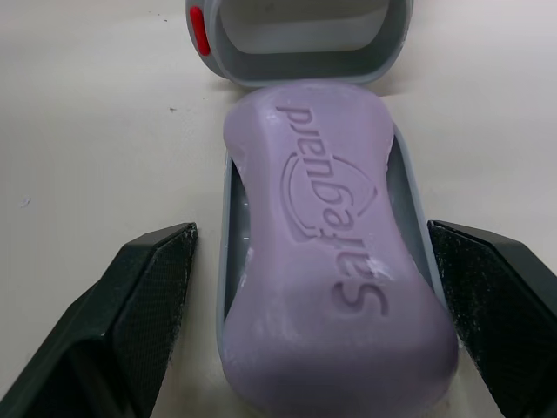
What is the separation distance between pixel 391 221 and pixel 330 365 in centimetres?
3.6

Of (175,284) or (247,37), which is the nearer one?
(175,284)

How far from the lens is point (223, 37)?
0.379ft

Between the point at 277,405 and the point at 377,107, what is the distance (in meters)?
0.08

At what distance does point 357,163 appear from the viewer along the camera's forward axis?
8.9 centimetres

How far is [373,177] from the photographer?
88 millimetres

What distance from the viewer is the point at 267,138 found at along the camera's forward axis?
0.297ft

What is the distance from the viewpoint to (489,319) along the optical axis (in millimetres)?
70

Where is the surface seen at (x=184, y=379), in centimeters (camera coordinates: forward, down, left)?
(8.8, 4.4, 2.5)

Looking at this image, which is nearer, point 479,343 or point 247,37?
point 479,343

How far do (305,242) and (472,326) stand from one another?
1.64 inches

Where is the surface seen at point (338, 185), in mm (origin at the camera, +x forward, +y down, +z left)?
(84, -6, -14)

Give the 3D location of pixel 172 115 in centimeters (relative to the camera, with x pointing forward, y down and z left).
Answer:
(13.8, -3.9, 4.4)

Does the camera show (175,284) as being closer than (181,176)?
Yes

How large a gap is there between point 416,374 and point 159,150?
0.11 m

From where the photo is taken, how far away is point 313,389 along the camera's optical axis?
0.216ft

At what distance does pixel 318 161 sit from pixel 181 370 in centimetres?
6.5

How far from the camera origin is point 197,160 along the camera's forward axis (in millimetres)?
125

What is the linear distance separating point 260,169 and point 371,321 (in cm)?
4.5

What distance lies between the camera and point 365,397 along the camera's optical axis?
67 mm

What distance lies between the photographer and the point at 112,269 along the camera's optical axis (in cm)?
6.6
